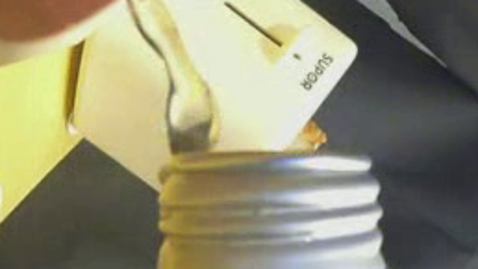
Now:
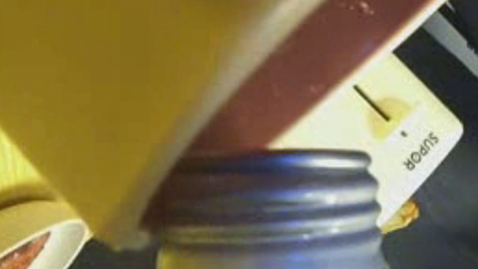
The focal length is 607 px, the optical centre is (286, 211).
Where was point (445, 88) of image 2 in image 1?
[337, 17]
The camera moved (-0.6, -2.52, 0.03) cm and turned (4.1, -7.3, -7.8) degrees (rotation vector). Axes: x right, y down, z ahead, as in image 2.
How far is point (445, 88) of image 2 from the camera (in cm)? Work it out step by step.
In image 1: (337, 17)
Lens distortion: too large to triangulate
Depth ≈ 95.5 cm
